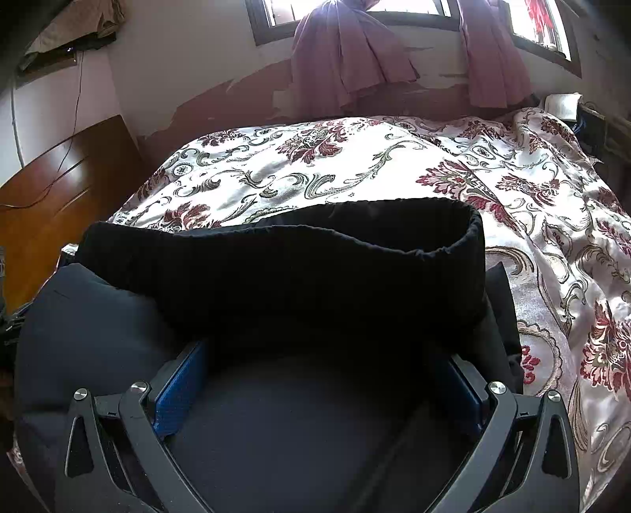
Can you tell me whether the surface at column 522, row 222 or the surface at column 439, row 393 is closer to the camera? the surface at column 439, row 393
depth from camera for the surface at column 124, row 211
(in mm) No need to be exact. 646mm
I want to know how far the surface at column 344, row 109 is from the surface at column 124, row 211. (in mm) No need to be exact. 892mm
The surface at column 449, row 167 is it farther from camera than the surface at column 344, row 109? no
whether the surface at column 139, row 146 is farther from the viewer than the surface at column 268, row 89 yes
